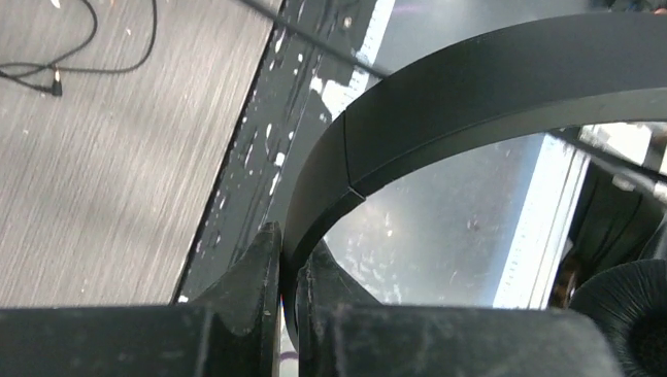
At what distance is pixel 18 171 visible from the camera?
1.184 feet

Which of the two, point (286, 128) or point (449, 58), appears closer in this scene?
point (449, 58)

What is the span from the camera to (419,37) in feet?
1.873

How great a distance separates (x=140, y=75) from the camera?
15.95 inches

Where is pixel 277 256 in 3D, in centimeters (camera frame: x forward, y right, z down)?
(10.6, -1.3, 1.6)

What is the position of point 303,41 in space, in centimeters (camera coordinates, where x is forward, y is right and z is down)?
(48.8, -3.4, -16.3)

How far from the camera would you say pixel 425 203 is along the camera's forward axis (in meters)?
0.606

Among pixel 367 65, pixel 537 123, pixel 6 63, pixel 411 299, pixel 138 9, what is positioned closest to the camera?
pixel 537 123

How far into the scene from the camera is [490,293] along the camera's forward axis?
69.0 cm

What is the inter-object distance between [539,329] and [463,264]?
650 millimetres

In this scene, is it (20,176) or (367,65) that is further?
(367,65)

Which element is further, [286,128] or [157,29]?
[286,128]

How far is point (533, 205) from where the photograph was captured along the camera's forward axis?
0.721 m

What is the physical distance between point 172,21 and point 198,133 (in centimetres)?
11.1

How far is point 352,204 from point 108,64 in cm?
38.4

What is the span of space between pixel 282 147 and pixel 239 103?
0.068m

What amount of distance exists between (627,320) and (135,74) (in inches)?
15.91

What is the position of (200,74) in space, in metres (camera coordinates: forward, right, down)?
(0.435, -0.134, -0.114)

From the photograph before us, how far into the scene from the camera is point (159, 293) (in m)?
0.437

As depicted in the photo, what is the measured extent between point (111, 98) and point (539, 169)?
0.620m

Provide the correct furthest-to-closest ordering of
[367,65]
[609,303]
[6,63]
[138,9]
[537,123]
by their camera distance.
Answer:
[367,65], [138,9], [6,63], [609,303], [537,123]

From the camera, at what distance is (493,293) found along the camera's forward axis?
694 millimetres

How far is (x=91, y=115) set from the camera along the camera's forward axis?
1.267 feet
